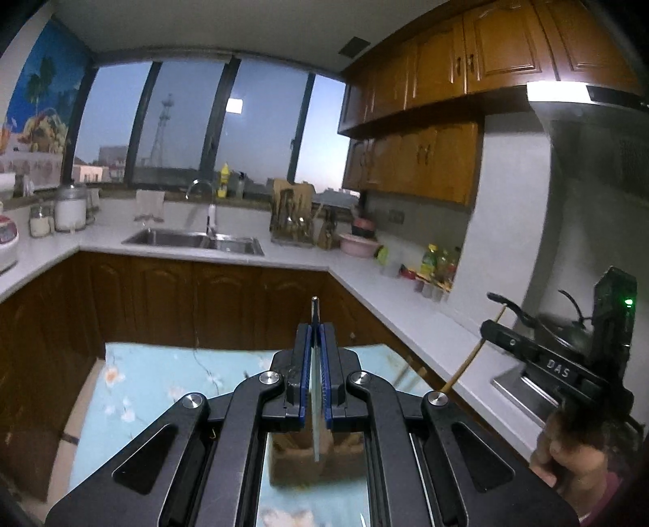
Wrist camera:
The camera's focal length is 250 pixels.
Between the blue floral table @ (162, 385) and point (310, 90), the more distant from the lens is point (310, 90).
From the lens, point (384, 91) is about 116 cm away.
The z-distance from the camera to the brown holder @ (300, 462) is 26 cm.
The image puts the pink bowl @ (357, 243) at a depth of 169 cm.
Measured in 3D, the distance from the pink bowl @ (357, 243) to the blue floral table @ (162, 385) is 148 cm.
